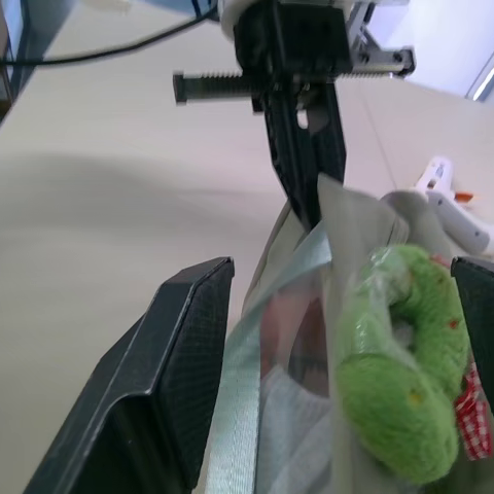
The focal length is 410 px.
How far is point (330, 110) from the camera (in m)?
0.19
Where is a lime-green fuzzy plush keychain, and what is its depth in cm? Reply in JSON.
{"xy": [399, 391], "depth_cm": 9.7}
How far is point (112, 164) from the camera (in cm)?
35.2
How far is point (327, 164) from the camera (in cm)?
18.6
